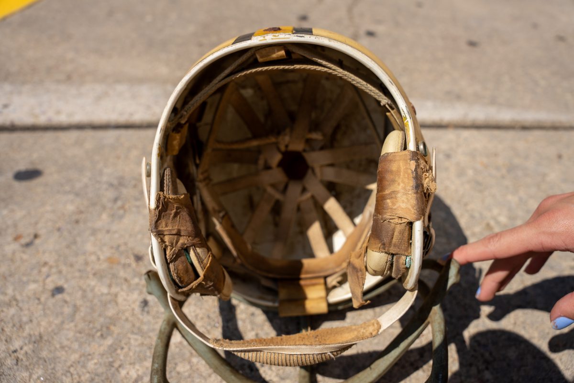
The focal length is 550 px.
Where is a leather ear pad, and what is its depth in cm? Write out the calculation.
Location: (384, 258)
Opposite edges: (377, 274), (395, 130)
Span in pixels = sqrt((395 - 377)^2 + (274 - 130)^2) = 145 px
True span ≈ 10.7 cm
Distance = focal length * true span / span in pixels = 550 * 10.7 / 145 = 40.6 cm
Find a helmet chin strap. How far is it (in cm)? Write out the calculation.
Location: (300, 341)
Opposite edges: (188, 331), (405, 311)
Span in pixels = sqrt((405 - 188)^2 + (331 - 311)^2) = 218 px
True span ≈ 15.9 cm
Distance = focal length * true span / span in pixels = 550 * 15.9 / 218 = 40.1 cm
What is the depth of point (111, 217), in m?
0.608
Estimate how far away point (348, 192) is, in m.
0.583
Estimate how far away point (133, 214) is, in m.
0.611
